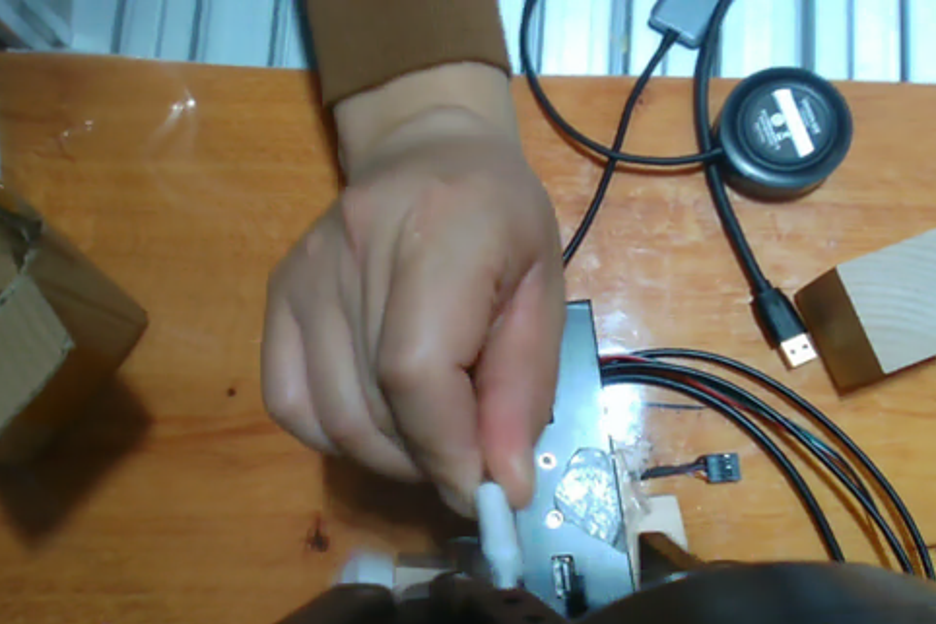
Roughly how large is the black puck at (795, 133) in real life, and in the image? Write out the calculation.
Real span: about 6.0 cm
Edges: (717, 133), (851, 133)
Apparent span = 851 - 717 = 134 px
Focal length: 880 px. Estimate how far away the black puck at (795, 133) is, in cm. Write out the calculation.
Depth = focal length * real span / apparent span = 880 * 6.0 / 134 = 39.4 cm
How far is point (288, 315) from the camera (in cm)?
26.2
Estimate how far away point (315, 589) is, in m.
0.425
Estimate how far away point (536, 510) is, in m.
0.338
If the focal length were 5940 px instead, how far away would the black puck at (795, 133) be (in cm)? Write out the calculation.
Depth = focal length * real span / apparent span = 5940 * 6.0 / 134 = 266.0 cm
